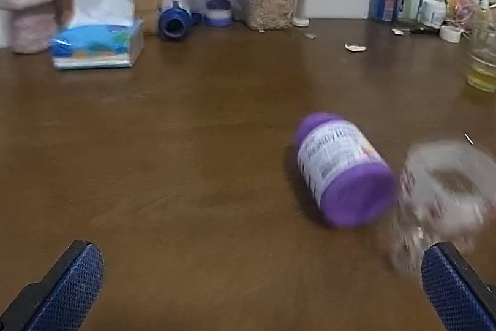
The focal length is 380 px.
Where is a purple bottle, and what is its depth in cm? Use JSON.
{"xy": [340, 176], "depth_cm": 26.6}
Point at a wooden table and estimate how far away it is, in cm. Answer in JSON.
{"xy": [154, 173], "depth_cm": 34.8}
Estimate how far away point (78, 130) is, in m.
0.404
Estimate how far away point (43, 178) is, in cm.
32.9
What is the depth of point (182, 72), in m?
0.554
